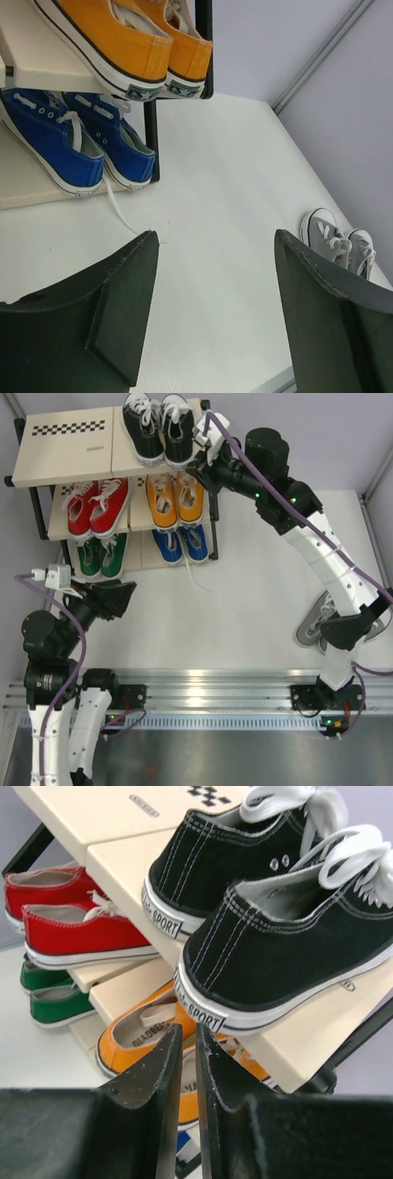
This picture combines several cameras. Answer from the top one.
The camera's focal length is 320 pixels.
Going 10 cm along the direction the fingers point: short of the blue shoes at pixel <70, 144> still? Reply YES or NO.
YES.
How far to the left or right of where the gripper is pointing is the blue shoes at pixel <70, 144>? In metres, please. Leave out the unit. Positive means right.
-0.21
